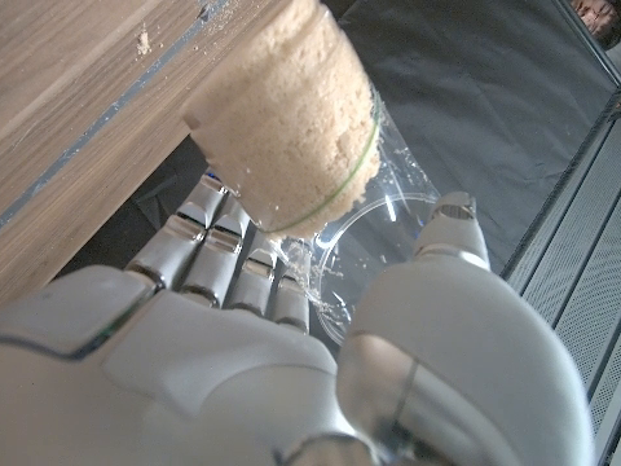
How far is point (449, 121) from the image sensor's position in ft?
2.70

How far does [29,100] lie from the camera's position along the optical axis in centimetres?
20.1

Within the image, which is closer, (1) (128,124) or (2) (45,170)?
(2) (45,170)

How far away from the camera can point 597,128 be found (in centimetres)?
100.1

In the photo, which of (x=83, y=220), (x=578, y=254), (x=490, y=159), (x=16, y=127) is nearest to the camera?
(x=16, y=127)

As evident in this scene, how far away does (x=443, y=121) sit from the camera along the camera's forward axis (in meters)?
0.82

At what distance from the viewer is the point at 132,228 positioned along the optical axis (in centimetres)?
54.7

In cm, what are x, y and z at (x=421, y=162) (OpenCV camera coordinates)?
(28.3, -16.8, 79.2)

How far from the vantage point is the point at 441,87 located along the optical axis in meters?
0.82

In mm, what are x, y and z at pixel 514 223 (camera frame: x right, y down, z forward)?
(573, -23, 888)

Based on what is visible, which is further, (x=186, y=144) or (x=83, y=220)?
(x=186, y=144)

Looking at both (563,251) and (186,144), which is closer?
(186,144)

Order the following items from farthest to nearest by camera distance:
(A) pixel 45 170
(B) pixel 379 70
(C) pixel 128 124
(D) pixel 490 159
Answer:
(D) pixel 490 159
(B) pixel 379 70
(C) pixel 128 124
(A) pixel 45 170

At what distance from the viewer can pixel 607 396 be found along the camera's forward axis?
1161mm

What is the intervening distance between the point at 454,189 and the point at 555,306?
1059mm

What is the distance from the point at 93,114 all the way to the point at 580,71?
4.245 ft

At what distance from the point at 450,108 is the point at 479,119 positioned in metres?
0.10

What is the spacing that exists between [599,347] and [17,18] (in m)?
1.83

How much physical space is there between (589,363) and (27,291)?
1.82 metres

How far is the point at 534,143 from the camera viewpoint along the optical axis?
91.9 cm

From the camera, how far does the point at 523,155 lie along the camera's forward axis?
0.90m

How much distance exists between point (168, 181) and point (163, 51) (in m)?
0.30

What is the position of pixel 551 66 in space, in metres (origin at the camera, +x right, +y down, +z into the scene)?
(0.702, -0.450, 0.946)
